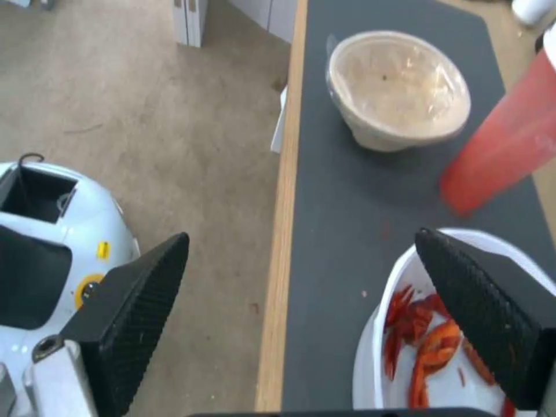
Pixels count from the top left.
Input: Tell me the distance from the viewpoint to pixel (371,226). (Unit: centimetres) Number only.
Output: 36.6
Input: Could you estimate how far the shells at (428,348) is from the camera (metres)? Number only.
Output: 0.303
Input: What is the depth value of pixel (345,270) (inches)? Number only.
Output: 13.3
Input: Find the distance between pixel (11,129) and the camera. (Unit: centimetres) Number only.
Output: 112.6
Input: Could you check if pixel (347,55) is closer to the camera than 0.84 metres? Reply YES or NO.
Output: YES
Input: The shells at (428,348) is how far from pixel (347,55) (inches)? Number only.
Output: 11.4
